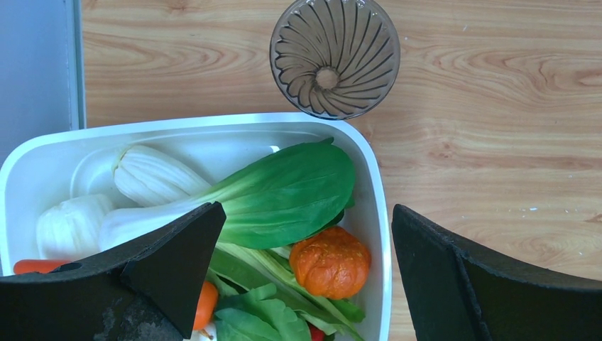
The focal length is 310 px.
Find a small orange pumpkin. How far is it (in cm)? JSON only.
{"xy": [330, 261], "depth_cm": 28.1}
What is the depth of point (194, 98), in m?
0.345
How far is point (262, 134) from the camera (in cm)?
32.5
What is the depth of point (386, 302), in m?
0.282
